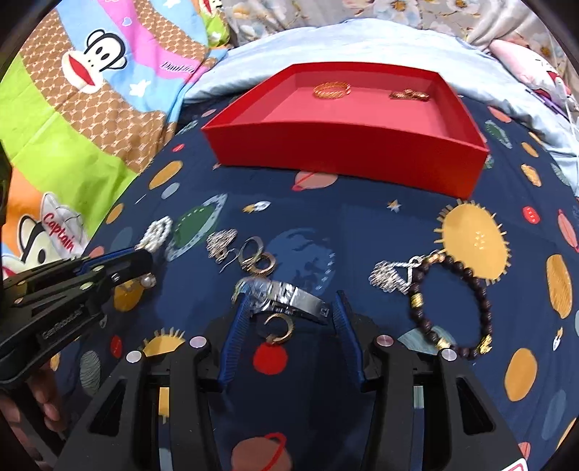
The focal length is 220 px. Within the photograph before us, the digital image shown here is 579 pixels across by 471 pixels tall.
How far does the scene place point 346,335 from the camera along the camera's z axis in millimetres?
87

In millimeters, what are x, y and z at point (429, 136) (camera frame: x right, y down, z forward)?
(88, -69, 111)

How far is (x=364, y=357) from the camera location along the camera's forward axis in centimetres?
7.0

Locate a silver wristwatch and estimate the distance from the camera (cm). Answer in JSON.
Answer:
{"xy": [286, 297], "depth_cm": 11.5}

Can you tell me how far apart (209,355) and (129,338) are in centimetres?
12.4

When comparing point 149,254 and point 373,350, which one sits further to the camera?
point 149,254

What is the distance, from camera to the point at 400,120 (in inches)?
8.33

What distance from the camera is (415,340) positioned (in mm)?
101

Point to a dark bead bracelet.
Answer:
[484, 293]

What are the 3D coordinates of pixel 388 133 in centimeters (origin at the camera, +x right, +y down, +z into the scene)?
(6.4, -7.2, 12.4)

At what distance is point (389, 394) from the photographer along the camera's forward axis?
50 millimetres

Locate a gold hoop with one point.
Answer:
(278, 328)

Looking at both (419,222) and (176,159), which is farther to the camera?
(176,159)

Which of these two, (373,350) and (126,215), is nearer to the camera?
(373,350)

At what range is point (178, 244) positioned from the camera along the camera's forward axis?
0.581 ft

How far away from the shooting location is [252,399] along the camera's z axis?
10.2 cm

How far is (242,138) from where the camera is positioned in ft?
0.579

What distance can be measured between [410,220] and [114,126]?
0.522m

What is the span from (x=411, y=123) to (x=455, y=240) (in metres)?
0.162

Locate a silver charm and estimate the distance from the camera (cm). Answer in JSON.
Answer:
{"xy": [389, 279], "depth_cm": 12.4}

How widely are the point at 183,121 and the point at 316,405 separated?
1.794 feet
